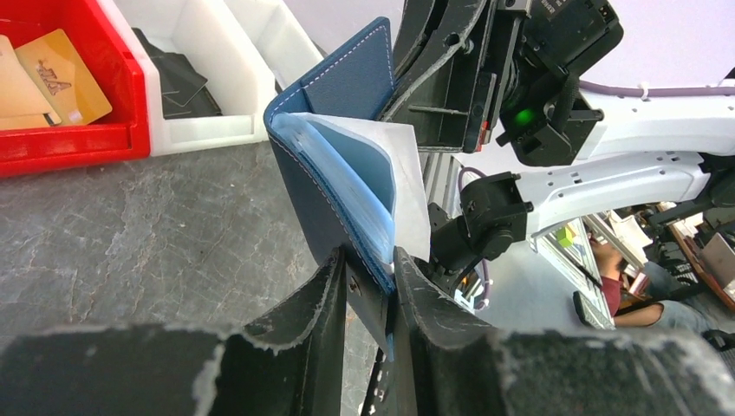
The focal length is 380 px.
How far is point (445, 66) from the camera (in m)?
0.221
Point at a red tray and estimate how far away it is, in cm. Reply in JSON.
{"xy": [113, 140], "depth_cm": 28.1}
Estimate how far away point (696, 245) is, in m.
2.842
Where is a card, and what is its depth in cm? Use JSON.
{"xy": [49, 58], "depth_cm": 29.6}
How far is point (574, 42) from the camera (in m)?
0.260
